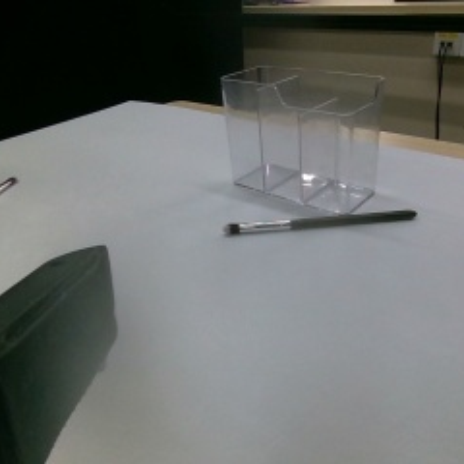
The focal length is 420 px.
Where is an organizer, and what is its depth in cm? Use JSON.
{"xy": [302, 111], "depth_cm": 31.9}
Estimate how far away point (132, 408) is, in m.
0.201
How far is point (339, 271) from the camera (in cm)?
28.5
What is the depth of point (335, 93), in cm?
35.8
